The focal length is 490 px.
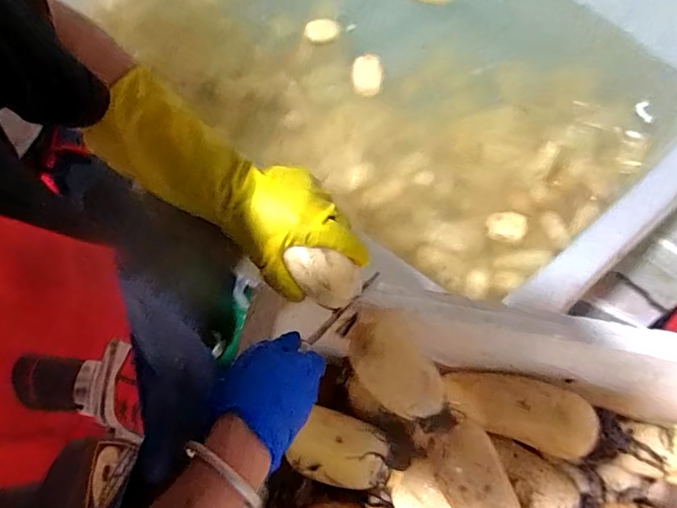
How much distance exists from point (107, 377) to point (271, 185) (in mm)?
217

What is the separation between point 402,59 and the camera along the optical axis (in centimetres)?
136.7

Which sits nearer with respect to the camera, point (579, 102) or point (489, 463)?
point (489, 463)

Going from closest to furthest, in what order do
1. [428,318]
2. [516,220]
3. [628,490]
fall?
[428,318] → [628,490] → [516,220]

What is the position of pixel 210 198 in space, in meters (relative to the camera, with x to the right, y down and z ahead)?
(-0.107, -0.046, 0.406)

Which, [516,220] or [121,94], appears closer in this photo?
[121,94]

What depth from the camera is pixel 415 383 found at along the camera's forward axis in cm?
42.2

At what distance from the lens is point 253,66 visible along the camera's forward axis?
1.306 m

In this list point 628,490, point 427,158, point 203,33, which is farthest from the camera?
point 203,33

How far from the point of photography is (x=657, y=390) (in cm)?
50.9

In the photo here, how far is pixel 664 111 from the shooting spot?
1.205 metres

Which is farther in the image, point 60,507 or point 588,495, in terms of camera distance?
point 588,495

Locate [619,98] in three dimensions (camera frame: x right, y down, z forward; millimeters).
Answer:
(703, -388, 1269)

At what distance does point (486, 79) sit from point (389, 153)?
369 mm

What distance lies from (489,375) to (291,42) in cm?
109.5

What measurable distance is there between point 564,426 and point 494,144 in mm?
861

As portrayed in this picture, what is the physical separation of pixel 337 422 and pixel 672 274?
0.978 metres

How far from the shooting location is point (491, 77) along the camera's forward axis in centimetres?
129.3

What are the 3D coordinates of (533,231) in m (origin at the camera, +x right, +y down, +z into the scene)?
(0.421, -0.047, 1.075)

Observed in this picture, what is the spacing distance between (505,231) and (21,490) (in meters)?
0.971

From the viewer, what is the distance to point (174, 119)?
395 millimetres

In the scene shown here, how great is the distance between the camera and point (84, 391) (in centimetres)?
22.2

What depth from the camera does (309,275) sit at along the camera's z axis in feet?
1.378
